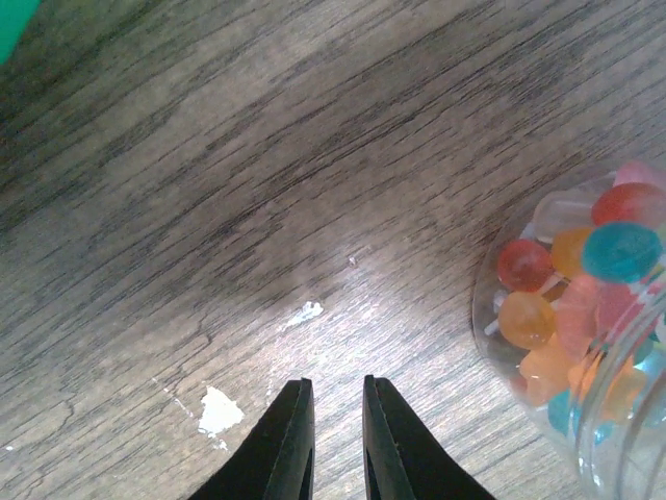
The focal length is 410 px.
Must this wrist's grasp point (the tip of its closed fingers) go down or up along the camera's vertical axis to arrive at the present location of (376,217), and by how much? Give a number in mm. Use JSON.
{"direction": "up", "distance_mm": 45}

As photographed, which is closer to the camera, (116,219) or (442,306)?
(116,219)

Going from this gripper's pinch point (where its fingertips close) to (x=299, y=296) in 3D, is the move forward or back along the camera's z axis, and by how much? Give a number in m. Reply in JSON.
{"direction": "forward", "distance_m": 0.020}

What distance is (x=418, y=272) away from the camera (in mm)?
118

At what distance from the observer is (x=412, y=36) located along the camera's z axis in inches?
3.81

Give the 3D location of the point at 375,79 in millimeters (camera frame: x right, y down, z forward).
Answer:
(9, -42, 99)

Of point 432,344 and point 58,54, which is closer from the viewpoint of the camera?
point 58,54

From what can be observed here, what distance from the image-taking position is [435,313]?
0.12 m

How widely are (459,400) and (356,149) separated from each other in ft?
0.29

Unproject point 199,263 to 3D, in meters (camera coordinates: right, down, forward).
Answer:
(-0.036, 0.002, 0.107)

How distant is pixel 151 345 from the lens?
0.11m

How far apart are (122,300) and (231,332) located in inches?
1.18

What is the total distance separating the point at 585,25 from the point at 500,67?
0.02 m

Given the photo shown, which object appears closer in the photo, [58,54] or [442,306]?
[58,54]

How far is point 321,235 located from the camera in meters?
0.11

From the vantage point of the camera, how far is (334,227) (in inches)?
4.31

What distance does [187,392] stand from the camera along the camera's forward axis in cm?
12.0

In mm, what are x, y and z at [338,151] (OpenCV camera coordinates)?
(0, -26, 103)

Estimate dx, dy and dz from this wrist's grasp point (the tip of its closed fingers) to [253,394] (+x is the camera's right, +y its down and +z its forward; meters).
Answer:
(-0.026, 0.008, 0.028)

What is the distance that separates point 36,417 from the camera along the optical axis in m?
0.12

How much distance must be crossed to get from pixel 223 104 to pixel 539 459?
16.3cm

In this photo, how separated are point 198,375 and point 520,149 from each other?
0.11 m

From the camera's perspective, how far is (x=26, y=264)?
3.96 inches

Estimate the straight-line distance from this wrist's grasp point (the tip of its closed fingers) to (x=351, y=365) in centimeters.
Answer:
3.0

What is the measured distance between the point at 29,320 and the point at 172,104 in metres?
0.07
